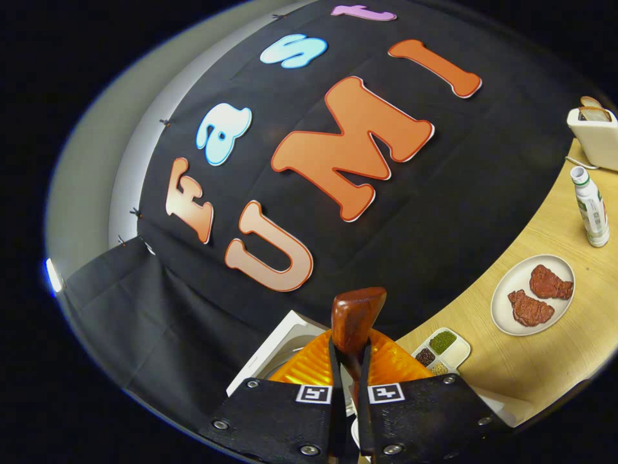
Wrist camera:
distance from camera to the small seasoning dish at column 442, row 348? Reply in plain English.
From the viewpoint of this photo, the small seasoning dish at column 442, row 348 is 35.5 cm away.
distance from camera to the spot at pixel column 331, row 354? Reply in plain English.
From the viewpoint of this photo, the spot at pixel column 331, row 354 is 9.6 cm away.
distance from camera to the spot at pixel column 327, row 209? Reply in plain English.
From the viewpoint of this photo, the spot at pixel column 327, row 209 is 56.4 cm away.
